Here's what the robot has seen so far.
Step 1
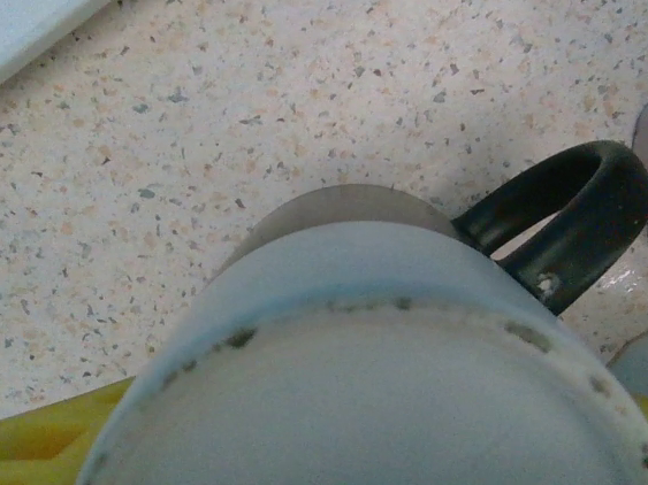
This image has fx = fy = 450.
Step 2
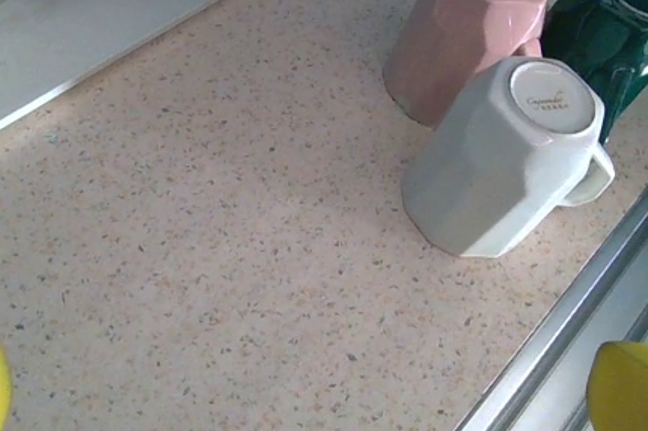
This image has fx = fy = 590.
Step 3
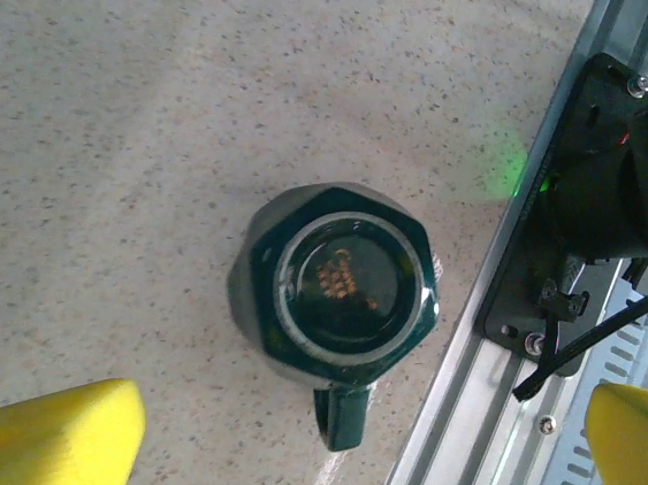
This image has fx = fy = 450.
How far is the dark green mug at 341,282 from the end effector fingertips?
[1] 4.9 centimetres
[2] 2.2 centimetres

1

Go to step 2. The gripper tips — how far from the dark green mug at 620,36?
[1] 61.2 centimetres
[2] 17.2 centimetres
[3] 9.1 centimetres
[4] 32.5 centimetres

4

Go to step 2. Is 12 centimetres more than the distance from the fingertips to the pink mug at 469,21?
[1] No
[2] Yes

1

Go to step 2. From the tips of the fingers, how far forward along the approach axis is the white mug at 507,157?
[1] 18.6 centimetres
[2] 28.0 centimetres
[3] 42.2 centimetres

1

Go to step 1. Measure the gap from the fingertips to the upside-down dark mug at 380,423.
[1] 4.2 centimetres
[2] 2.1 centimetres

1

